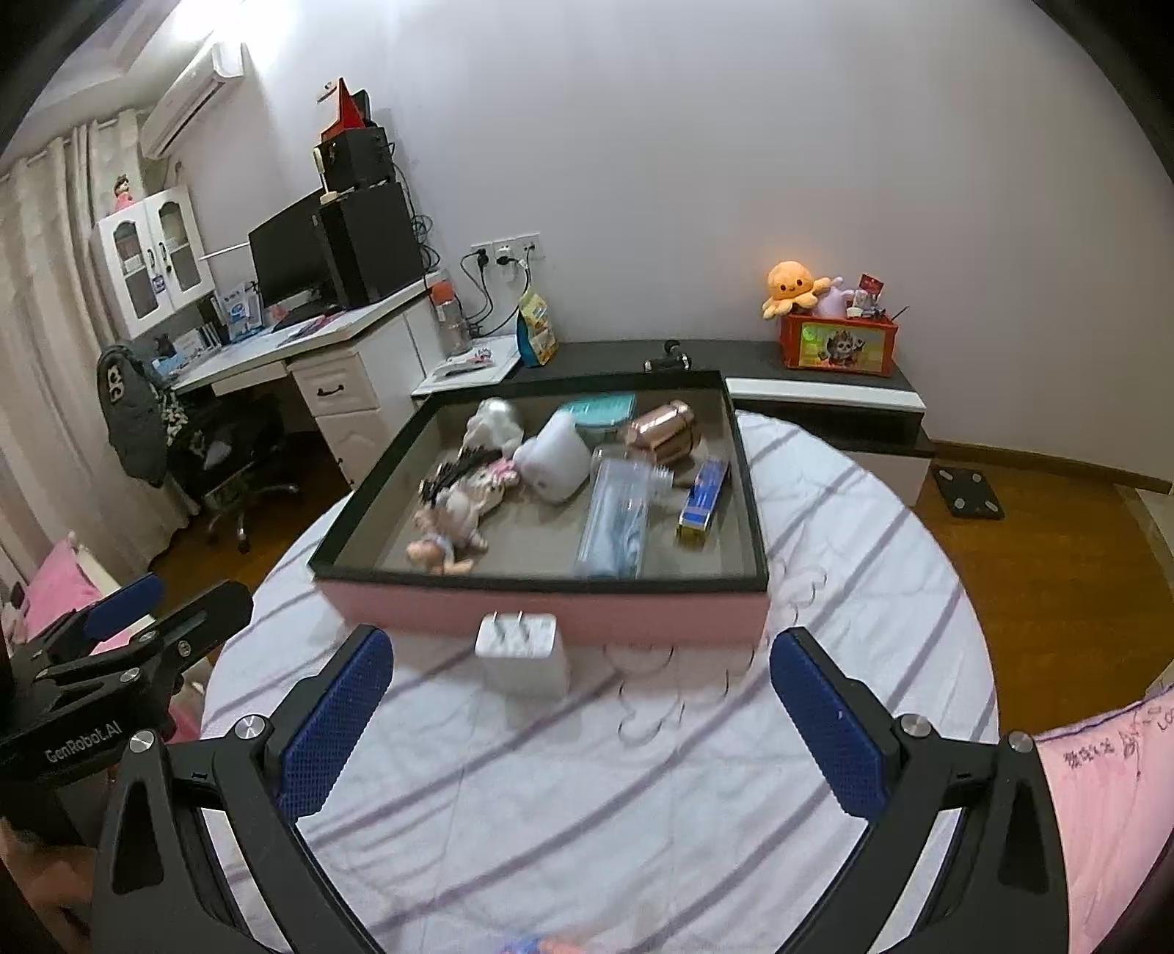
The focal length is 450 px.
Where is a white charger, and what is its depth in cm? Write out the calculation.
Position in the image: (519, 650)
Edges: (475, 652), (566, 657)
Size in the image = √((566 − 475)² + (657 − 652)²) = 91 px
Real size ≈ 4.5 cm
Distance from the camera = focal length × real size / size in the image = 450 × 4.5 / 91 = 22.3 cm
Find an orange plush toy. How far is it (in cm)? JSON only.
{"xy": [792, 286], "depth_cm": 100.0}
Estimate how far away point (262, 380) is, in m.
1.196
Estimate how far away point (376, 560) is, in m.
0.330
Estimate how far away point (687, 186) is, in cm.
103.2
